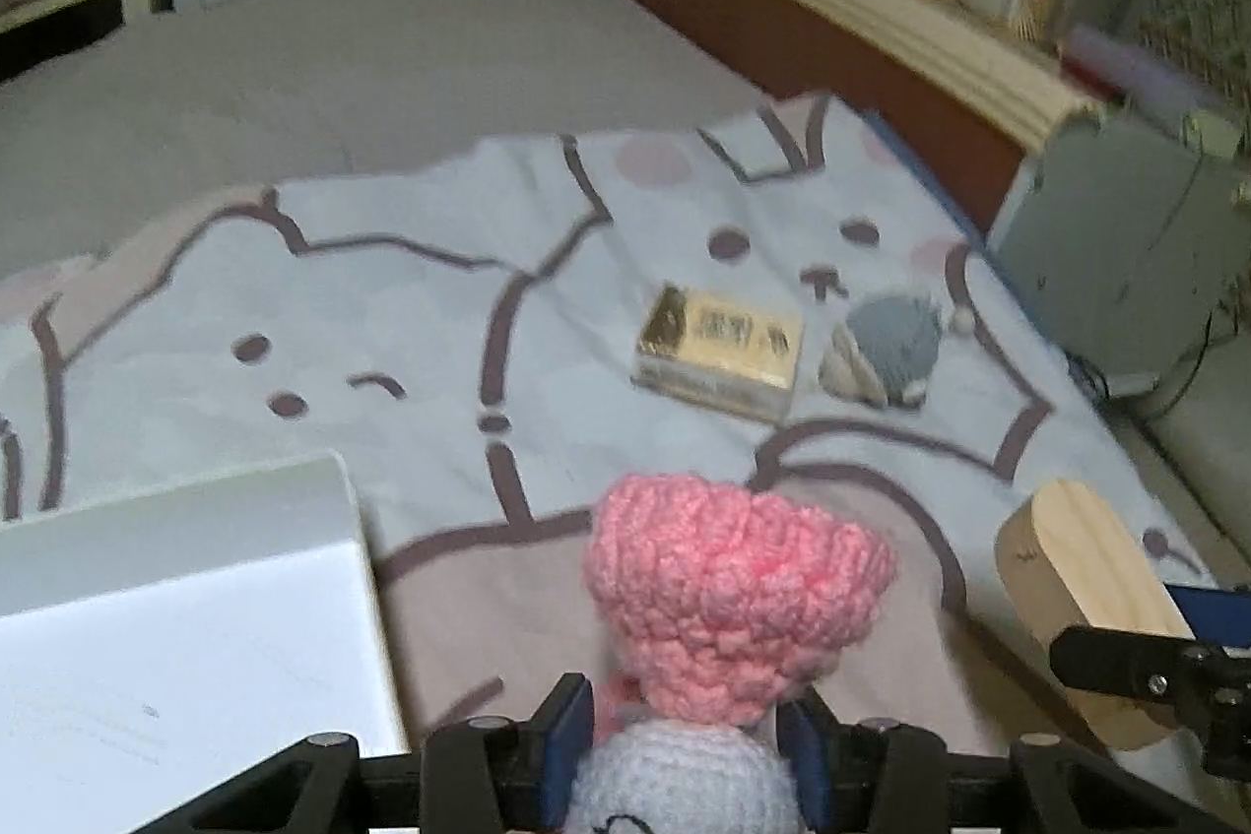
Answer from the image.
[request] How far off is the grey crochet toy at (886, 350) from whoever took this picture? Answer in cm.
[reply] 33cm
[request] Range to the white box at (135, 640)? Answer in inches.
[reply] 9in
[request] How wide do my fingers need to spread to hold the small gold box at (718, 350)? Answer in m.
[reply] 0.07m
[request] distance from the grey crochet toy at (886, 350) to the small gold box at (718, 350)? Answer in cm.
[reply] 8cm
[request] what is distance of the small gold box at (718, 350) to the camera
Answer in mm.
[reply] 322mm
